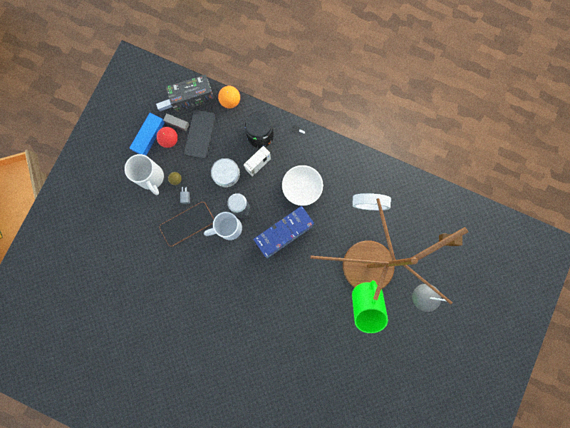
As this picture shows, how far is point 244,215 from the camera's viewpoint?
4.139ft

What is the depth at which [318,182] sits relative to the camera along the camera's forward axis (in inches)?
51.90

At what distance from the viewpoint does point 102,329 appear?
1275 mm

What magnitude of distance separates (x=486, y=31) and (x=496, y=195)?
86.4 centimetres

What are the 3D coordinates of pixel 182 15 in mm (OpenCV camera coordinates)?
(-540, -1042, 2261)

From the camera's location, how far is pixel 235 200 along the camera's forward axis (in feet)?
3.91

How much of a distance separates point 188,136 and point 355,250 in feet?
2.05

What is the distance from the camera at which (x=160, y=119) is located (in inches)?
52.62

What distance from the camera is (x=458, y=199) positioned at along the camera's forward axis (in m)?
1.32

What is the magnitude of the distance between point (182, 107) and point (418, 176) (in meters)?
0.77

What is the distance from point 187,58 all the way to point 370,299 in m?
1.70

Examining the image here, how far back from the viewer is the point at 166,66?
139.1 cm

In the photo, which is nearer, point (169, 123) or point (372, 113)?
point (169, 123)

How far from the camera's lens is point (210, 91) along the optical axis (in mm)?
1307

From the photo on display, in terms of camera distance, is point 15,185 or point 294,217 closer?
point 294,217

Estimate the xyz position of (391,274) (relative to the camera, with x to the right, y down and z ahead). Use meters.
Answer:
(0.316, 0.181, 1.276)

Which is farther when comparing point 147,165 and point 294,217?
point 147,165
